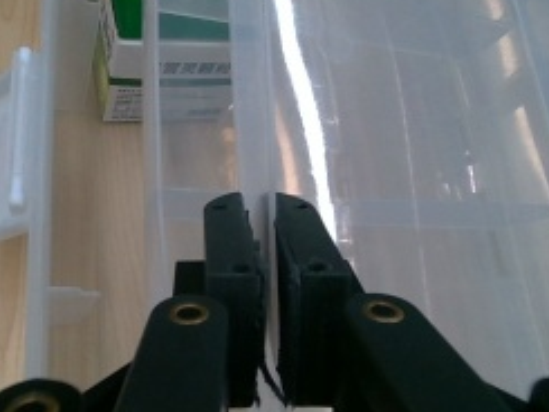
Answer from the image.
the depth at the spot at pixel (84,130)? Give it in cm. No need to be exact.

That's 27 centimeters.

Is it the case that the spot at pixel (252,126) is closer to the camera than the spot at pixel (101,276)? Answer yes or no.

Yes.

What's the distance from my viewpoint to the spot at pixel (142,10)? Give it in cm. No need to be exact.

21 centimeters or so.

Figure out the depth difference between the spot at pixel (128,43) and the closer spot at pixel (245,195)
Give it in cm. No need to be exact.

9 centimeters more distance.

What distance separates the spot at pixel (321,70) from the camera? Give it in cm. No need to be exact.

About 21 centimeters.

